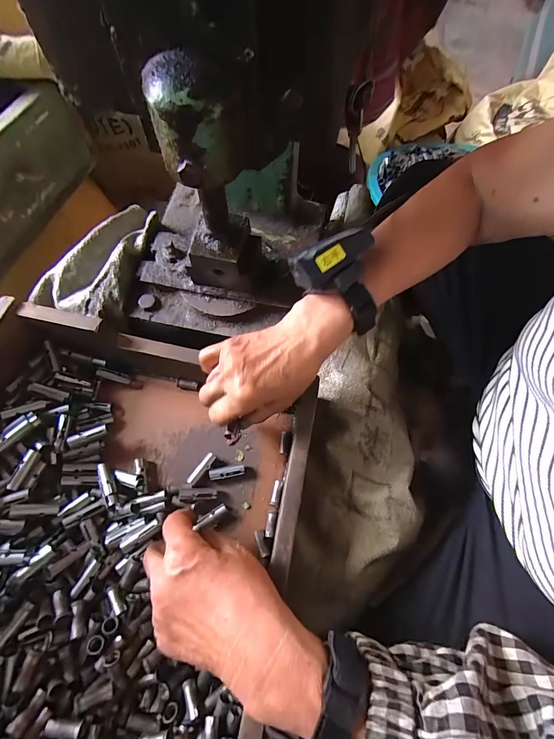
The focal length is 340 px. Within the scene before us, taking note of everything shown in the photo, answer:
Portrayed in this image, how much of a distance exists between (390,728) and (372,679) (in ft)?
0.071

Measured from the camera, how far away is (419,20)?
0.968ft

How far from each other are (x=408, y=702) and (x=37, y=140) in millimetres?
683

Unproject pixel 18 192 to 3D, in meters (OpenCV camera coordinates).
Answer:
(-0.329, -0.225, 0.438)

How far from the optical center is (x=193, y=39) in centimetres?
20.1

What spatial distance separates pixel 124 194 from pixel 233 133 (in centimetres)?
52.1

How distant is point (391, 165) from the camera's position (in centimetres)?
72.3

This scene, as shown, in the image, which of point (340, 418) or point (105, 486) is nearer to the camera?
point (105, 486)

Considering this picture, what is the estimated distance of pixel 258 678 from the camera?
203 millimetres

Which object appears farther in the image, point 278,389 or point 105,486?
point 105,486

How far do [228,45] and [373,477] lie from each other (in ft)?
1.239

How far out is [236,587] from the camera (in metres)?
0.226

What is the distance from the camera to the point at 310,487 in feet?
1.206

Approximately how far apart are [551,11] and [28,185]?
1.686m

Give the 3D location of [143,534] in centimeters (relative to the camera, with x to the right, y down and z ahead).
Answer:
(-12.1, 14.9, 31.3)

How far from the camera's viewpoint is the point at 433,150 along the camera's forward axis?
0.773 m

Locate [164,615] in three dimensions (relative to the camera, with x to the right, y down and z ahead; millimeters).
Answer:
(-75, 165, 231)

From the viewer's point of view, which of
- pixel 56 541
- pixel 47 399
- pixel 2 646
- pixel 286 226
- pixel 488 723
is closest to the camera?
pixel 488 723

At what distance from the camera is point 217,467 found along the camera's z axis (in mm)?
363

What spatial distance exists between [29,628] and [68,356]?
250 millimetres

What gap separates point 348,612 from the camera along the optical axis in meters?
0.322

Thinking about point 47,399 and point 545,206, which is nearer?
point 545,206

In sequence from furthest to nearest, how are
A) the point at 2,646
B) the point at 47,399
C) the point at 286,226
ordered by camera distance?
the point at 286,226
the point at 47,399
the point at 2,646
